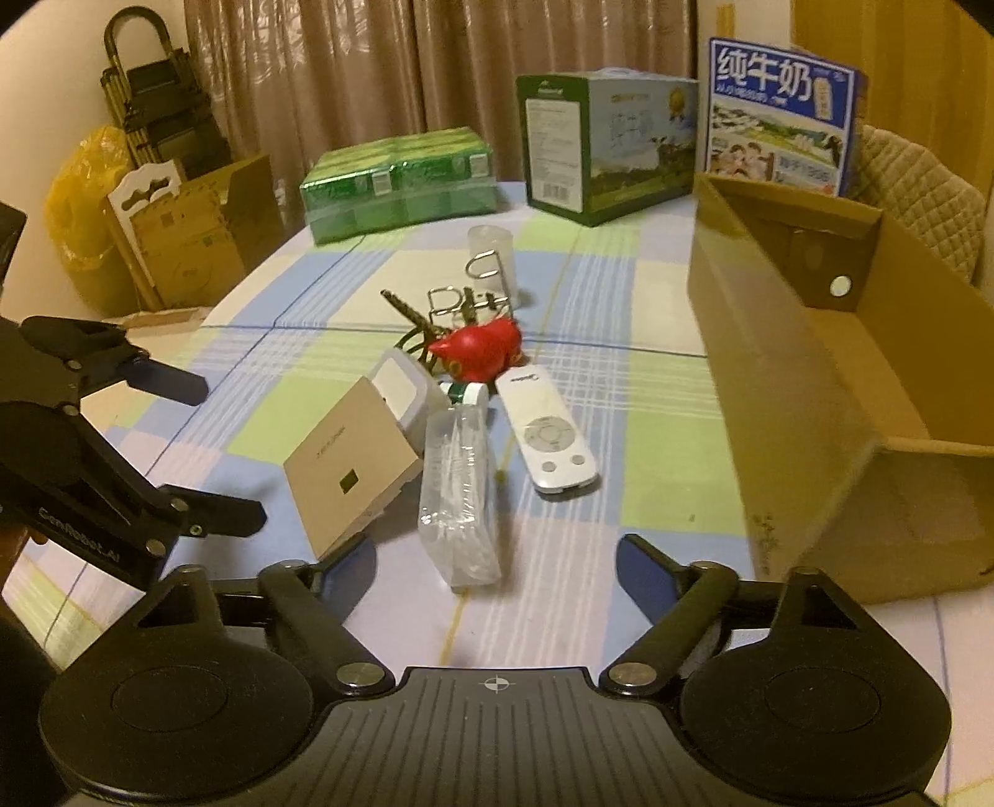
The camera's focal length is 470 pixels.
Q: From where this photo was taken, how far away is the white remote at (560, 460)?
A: About 27.9cm from the camera.
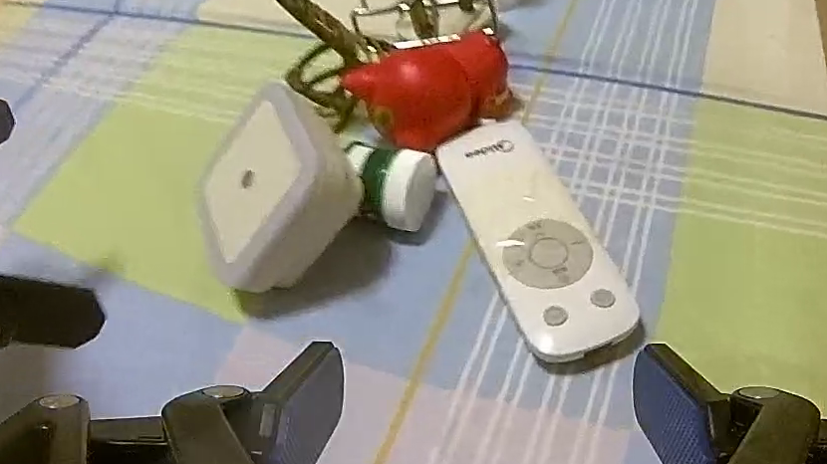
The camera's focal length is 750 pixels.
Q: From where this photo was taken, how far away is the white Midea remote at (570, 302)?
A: About 25.4cm from the camera.
